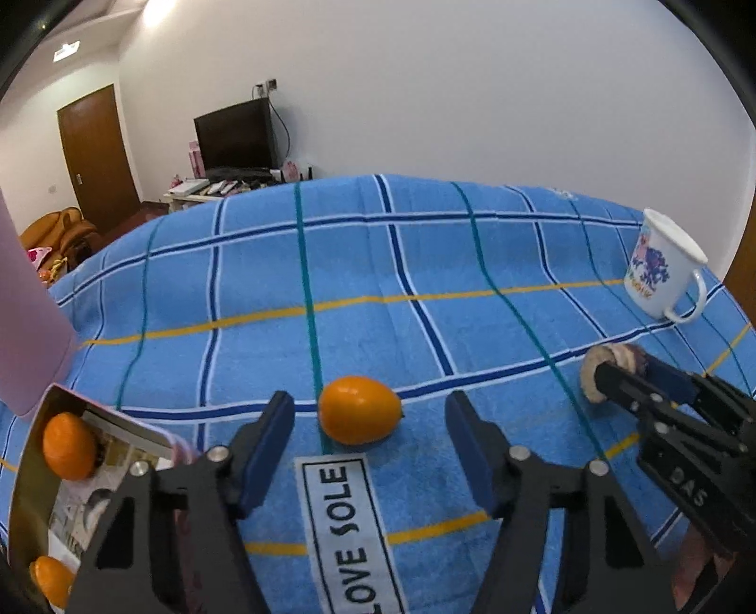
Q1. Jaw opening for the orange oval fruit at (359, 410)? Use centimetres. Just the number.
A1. 4.1

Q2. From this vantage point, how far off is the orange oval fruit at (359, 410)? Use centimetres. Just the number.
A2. 12.8

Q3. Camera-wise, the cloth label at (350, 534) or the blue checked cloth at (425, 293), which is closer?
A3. cloth label

